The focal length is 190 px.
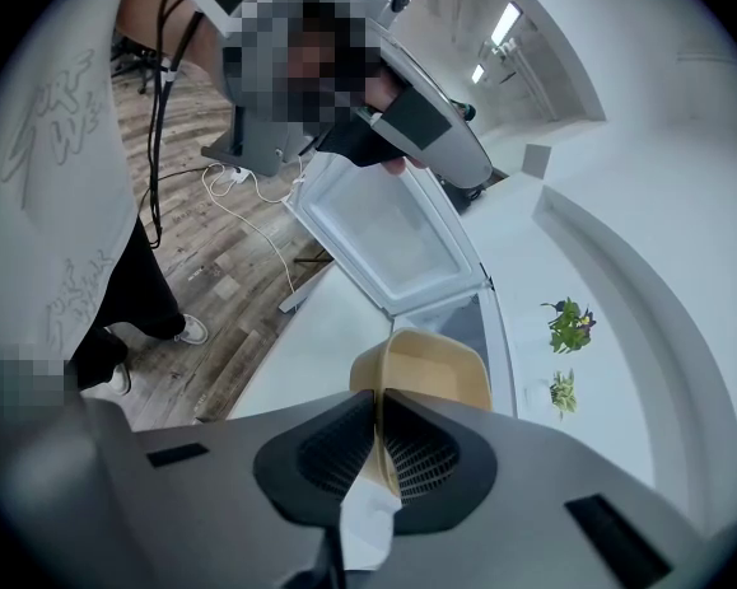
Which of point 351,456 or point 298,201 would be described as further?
point 298,201

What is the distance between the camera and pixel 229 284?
0.831 meters

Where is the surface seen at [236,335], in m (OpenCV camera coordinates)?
(-0.613, 0.187, 0.785)

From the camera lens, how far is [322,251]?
45.10 inches

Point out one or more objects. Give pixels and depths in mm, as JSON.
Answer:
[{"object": "container", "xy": [430, 364], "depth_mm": 163}]

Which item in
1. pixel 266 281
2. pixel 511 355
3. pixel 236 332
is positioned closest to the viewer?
pixel 511 355

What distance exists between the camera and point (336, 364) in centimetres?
33.0

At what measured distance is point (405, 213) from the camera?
0.294m

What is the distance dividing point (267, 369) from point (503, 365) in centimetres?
33.1

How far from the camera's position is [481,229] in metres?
1.092

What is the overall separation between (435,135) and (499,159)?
2644 millimetres

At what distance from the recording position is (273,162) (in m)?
0.088

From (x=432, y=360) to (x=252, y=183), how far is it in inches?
56.76

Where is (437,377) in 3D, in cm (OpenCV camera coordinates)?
(6.2, 7.6, 16.1)

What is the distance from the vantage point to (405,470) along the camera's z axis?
0.079 m

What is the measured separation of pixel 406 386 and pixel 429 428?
0.083 meters

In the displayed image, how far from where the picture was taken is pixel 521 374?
288 millimetres

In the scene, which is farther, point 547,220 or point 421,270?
point 547,220
